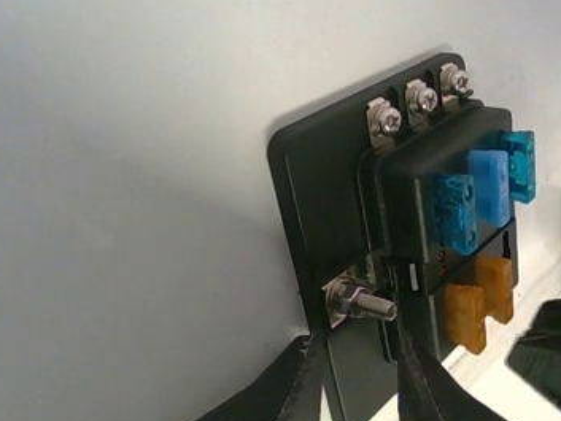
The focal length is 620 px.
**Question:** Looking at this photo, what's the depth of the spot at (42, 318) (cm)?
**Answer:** 10.6 cm

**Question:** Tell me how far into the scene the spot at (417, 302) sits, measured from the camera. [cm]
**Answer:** 15.0 cm

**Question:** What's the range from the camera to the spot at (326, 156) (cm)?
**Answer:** 13.8 cm

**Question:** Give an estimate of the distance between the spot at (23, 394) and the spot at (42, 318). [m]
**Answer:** 0.013 m

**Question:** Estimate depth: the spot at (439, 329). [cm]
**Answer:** 15.3 cm

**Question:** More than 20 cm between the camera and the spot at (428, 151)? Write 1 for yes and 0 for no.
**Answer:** 0

